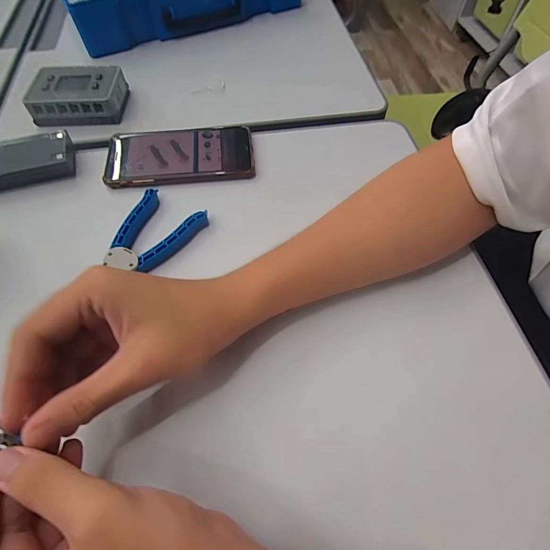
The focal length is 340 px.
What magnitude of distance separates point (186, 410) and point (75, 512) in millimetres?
108

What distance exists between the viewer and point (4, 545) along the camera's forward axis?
0.549ft

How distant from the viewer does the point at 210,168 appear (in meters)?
0.37

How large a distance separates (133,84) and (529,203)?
484 mm

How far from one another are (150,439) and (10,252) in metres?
0.23

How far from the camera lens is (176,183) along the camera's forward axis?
365mm

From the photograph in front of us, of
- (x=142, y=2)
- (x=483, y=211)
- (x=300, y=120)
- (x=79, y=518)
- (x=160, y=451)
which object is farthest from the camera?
(x=142, y=2)

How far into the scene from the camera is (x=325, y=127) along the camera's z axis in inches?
16.48

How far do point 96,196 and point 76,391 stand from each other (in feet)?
0.77

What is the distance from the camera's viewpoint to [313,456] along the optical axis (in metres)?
0.24

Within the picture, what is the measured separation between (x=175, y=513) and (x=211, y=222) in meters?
0.25

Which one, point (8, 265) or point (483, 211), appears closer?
point (483, 211)

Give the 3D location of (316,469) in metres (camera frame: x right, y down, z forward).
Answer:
(0.029, 0.136, 0.240)

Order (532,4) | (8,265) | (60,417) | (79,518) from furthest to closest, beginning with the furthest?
(532,4)
(8,265)
(60,417)
(79,518)

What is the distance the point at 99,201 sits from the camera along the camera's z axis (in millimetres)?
359

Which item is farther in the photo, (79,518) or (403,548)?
(403,548)

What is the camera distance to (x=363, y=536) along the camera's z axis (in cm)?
21.5

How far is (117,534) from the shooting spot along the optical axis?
14.7 centimetres

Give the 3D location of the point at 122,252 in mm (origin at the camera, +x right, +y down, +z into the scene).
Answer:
(-135, -20, 304)

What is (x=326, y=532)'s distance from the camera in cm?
21.3

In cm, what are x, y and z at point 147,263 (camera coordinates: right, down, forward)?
(-11.3, -1.0, 30.3)

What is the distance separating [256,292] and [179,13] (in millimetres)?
484

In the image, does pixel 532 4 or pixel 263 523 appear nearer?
pixel 263 523
